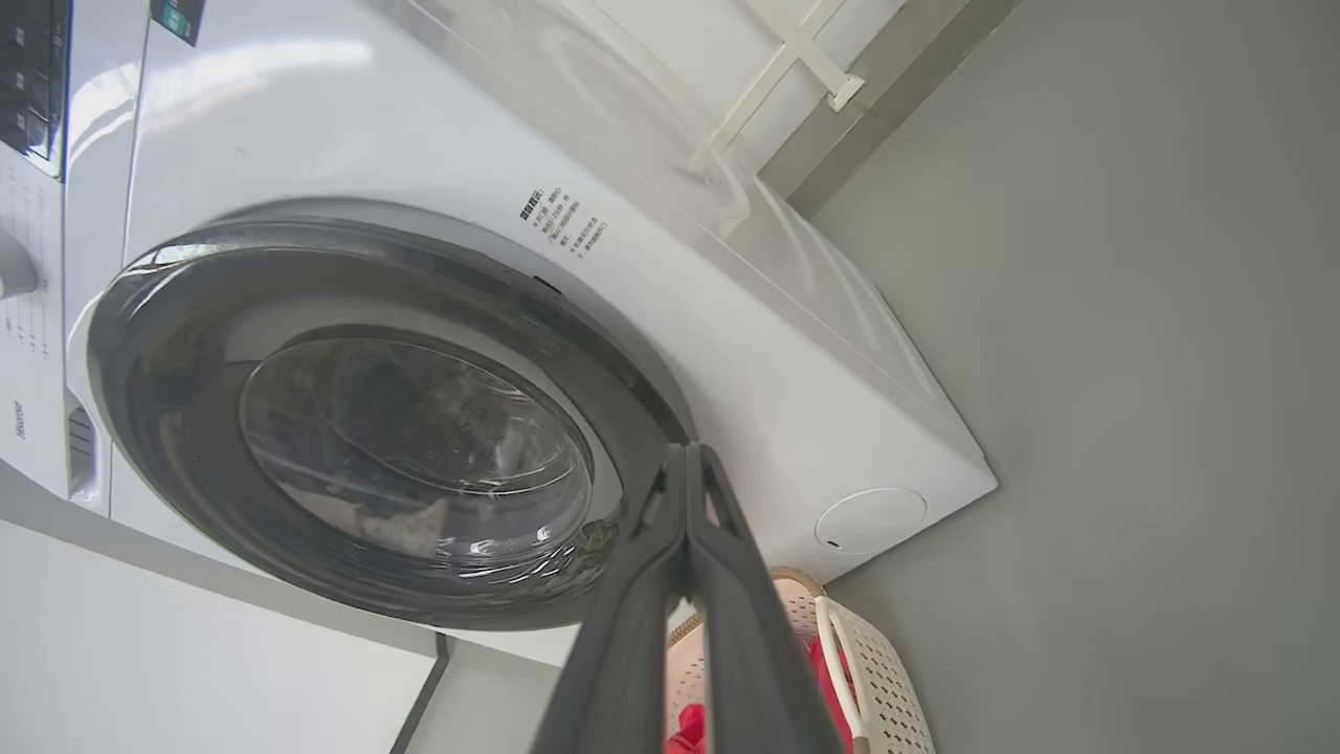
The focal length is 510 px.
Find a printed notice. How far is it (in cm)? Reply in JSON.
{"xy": [570, 226], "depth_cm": 29.8}
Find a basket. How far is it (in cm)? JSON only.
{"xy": [886, 721], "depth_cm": 35.8}
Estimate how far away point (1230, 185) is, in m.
0.427
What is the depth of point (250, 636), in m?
1.086
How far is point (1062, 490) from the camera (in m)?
0.427
